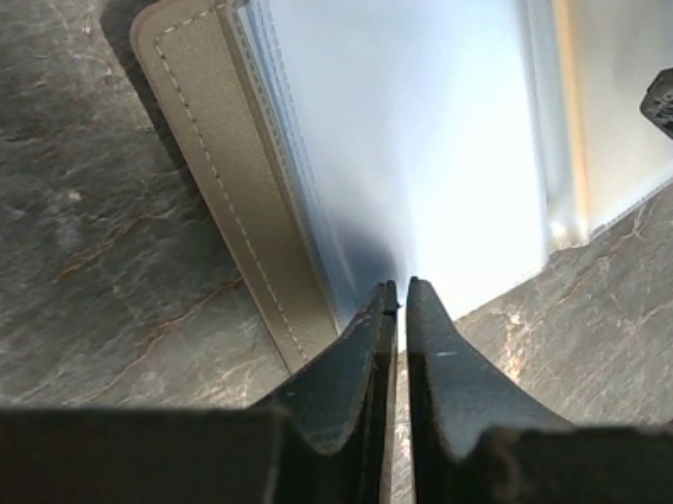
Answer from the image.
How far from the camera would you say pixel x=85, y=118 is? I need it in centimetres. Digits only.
10.8

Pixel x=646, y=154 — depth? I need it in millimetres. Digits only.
179

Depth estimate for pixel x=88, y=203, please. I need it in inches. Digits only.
4.5

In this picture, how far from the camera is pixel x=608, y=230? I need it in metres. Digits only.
0.201

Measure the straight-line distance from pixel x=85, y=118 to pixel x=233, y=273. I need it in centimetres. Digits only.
4.1

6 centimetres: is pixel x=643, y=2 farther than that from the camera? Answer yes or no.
yes

